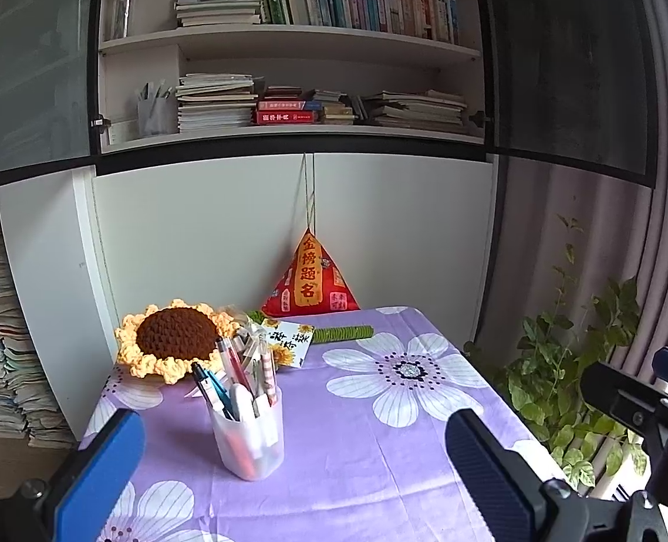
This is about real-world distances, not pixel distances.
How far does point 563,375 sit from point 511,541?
72.2 cm

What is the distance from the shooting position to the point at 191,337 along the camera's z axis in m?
0.489

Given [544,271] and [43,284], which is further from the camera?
[544,271]

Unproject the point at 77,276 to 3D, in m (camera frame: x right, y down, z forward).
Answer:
(-0.580, -0.002, 0.669)

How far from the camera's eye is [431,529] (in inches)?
10.83

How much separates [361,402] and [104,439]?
0.422m

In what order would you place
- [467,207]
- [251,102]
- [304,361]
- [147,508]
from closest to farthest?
[147,508], [304,361], [251,102], [467,207]

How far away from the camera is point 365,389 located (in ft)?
1.605

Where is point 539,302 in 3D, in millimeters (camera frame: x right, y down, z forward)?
(573, 74, 884)

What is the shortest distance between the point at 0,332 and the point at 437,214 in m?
1.321

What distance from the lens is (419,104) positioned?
944 millimetres

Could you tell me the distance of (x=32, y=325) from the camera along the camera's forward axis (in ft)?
2.170

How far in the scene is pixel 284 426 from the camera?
0.415 metres

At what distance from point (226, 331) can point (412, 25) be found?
99.6cm

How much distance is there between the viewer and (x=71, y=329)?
698 mm

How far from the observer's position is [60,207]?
2.001 ft

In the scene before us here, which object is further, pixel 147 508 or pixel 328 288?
pixel 328 288

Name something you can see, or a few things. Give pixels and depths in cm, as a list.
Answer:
- sunflower card (289, 346): 54.5 cm
- green strip (342, 333): 61.0 cm
- red triangular pouch (310, 284): 75.1 cm
- crocheted sunflower (175, 340): 47.5 cm
- leafy plant (568, 384): 64.0 cm
- purple flowered tablecloth (357, 513): 29.6 cm
